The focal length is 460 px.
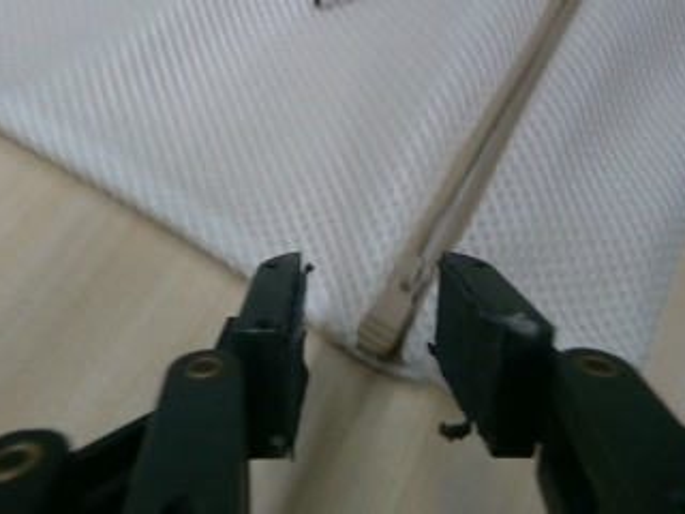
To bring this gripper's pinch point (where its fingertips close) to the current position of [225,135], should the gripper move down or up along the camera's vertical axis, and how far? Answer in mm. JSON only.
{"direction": "up", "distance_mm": 48}

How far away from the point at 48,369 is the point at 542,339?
4.97 inches

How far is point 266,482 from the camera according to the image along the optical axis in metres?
0.118

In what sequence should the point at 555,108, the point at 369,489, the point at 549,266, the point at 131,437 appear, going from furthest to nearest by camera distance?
the point at 555,108 → the point at 549,266 → the point at 369,489 → the point at 131,437

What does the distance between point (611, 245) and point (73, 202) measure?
17.3 centimetres

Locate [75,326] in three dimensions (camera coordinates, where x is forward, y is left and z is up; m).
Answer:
(0.131, 0.077, -0.020)

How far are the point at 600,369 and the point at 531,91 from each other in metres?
0.131

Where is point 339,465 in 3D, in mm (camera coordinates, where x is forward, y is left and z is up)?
(121, 1, -55)

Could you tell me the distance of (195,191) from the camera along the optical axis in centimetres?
14.8

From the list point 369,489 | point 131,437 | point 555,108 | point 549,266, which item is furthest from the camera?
point 555,108

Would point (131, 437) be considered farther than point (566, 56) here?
No

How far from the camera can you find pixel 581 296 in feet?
0.465

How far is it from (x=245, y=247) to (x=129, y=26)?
104mm

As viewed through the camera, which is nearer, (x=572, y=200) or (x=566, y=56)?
(x=572, y=200)

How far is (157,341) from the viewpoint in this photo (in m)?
0.132

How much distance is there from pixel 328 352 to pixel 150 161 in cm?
8.5

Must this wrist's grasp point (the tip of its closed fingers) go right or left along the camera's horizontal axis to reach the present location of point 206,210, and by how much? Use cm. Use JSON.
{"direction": "left", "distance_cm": 5.1}

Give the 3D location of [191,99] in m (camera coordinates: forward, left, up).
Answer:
(0.162, 0.053, 0.056)

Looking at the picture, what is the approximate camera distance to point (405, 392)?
0.131m

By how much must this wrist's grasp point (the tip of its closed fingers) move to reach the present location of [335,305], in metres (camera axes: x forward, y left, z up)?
(0.022, 0.010, -0.008)

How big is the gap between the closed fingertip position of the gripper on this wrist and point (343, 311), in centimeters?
2.5

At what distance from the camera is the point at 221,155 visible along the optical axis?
154mm

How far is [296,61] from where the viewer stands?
17.1cm

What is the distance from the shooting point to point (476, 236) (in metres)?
0.145

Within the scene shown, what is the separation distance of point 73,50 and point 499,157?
0.158 meters

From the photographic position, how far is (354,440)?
0.407ft

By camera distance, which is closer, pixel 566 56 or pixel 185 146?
pixel 185 146
